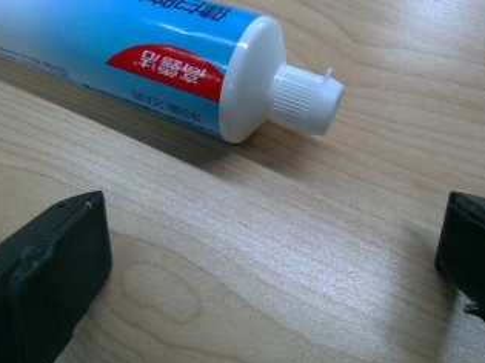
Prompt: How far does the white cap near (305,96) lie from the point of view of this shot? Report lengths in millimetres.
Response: 91

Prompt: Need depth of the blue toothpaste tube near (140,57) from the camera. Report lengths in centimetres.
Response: 9.4

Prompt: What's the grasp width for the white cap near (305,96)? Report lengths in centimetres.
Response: 1.9

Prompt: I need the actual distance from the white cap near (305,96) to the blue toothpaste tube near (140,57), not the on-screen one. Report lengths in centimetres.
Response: 4.7

